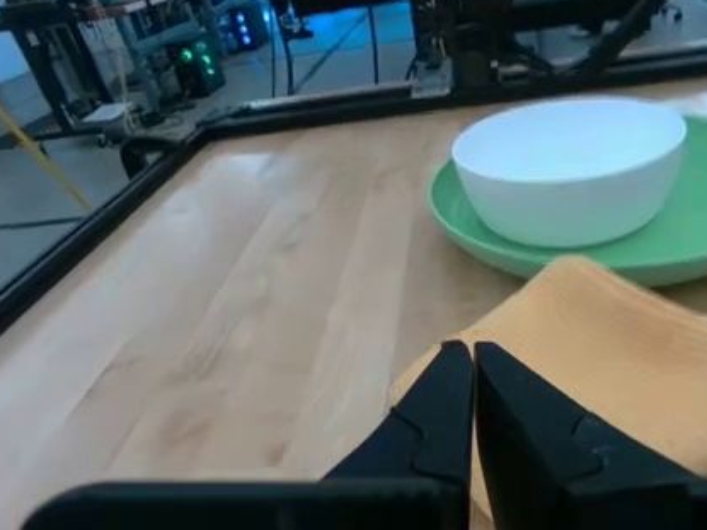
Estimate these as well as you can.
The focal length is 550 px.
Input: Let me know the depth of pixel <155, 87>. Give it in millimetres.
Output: 4515 millimetres
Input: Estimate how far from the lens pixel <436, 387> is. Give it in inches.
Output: 3.2 inches
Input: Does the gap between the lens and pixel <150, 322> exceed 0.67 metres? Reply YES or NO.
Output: NO
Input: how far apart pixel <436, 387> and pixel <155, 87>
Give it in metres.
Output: 4.891 metres
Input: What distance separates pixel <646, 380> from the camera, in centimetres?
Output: 19.0 centimetres
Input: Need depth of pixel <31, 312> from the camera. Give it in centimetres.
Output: 45.5 centimetres
